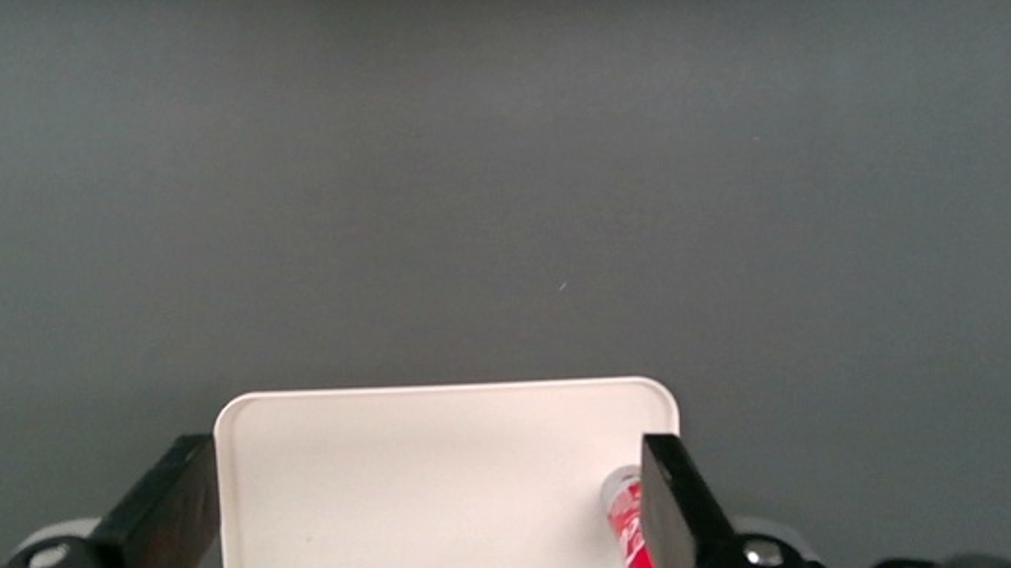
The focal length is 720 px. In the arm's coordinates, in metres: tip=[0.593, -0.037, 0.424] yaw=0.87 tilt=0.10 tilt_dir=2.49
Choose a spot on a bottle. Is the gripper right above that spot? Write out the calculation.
Bottle: pixel (624, 531)
Where the gripper would land: (461, 250)
Error right in the image: about 0.116 m
Error up in the image: about -0.203 m
Image right, in the arm's axes = (cos(yaw), sin(yaw)) = (cos(0.87), sin(0.87)) = (0.645, 0.764)
Image up, in the arm's axes = (-sin(yaw), cos(yaw)) = (-0.764, 0.645)
Move = error right * image right + error up * image up = 0.116 * (0.645, 0.764) + (-0.203) * (-0.764, 0.645) = (0.230, -0.042) m
Target = tip + move = (0.593, -0.037) + (0.230, -0.042) = (0.823, -0.079) m
Length of the move = sqrt(0.230^2 + (-0.042)^2) = 0.234 m
Lined up (within 0.02 m)? 0.234 >= 0.02, so no
